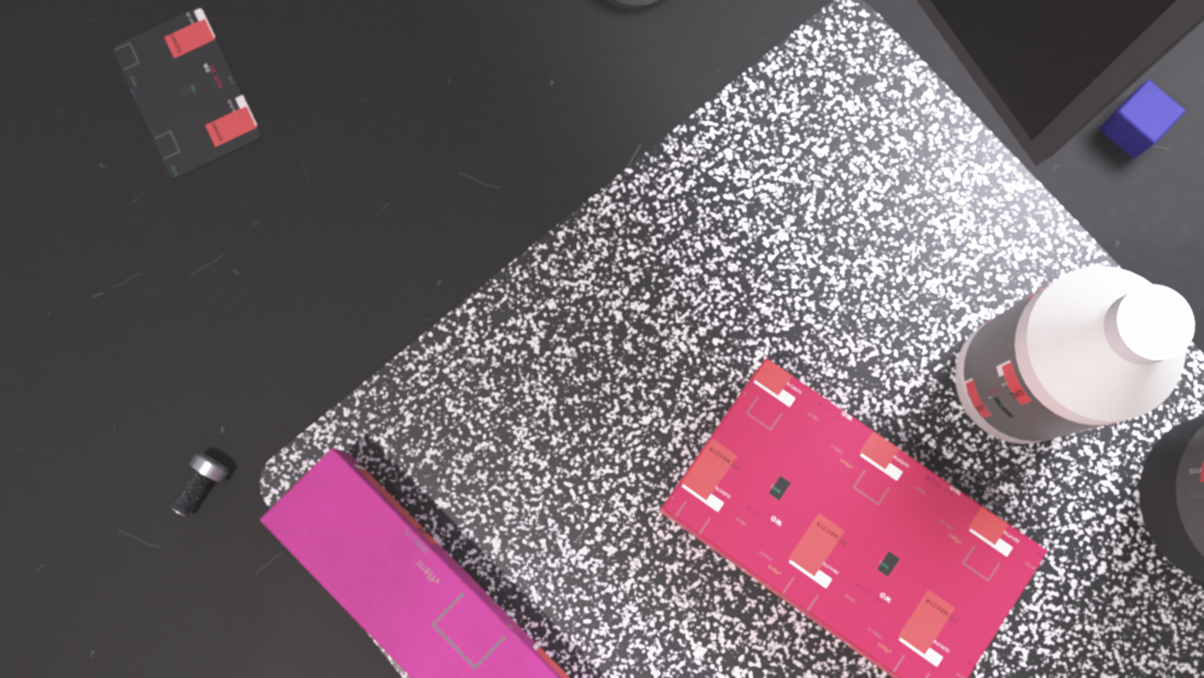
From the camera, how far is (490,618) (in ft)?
1.797

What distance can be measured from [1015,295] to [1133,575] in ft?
0.504

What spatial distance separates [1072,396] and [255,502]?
39.8 centimetres

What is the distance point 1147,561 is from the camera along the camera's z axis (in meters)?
0.587

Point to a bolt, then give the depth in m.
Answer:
[199, 482], 0.586 m

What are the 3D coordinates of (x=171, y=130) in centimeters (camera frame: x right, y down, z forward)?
(-23.6, -11.4, 63.3)

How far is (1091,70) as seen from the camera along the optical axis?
0.413m

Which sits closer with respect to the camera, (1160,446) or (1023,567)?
(1023,567)

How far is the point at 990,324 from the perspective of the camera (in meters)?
0.572

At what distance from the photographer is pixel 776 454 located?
1.845 ft

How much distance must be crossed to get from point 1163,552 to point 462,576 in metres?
0.353

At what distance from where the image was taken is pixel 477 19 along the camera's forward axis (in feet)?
2.111

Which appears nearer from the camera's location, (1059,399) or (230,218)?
(1059,399)

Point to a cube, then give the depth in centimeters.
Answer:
(1142, 119), 60.3 centimeters

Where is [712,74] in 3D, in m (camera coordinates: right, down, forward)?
(0.061, -0.146, 0.636)

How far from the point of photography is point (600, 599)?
0.586 meters

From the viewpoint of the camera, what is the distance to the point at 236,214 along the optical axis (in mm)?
625

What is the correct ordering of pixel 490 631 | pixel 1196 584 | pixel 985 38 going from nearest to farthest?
1. pixel 985 38
2. pixel 490 631
3. pixel 1196 584

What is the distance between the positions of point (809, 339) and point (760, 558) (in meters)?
0.123
